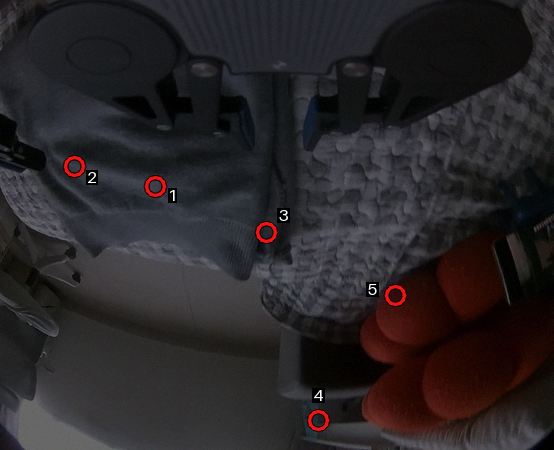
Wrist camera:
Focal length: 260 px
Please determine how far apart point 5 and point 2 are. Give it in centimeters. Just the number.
40.0
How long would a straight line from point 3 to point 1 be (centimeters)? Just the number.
10.2
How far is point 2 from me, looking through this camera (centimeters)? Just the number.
18.2
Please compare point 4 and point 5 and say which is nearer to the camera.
point 5
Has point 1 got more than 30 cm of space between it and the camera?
nope
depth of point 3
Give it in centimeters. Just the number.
22.3
